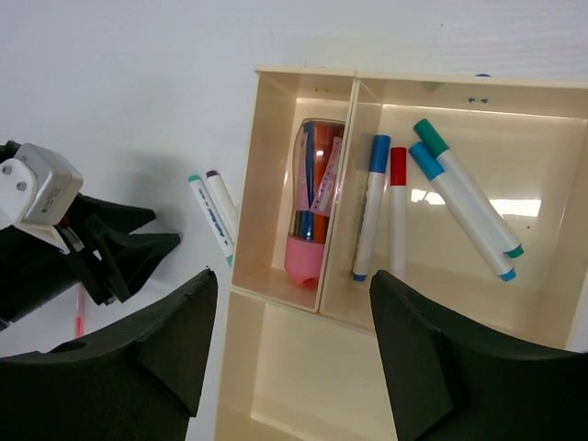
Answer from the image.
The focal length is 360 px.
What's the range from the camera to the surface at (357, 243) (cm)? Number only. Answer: 31
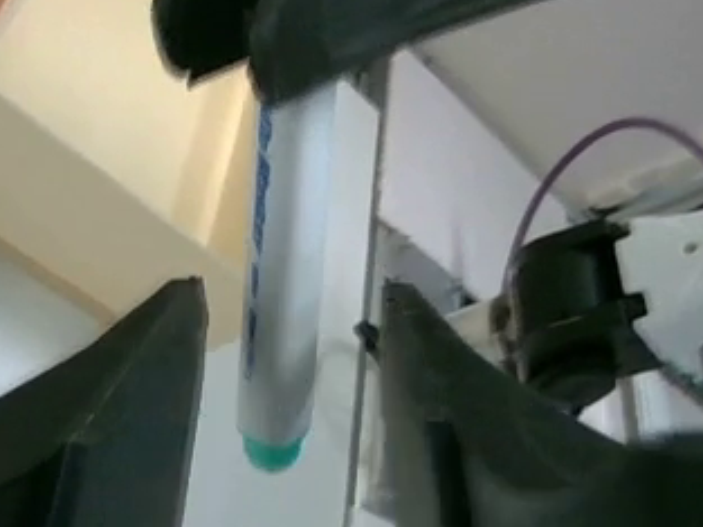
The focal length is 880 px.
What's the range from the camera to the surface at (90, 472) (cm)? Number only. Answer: 10
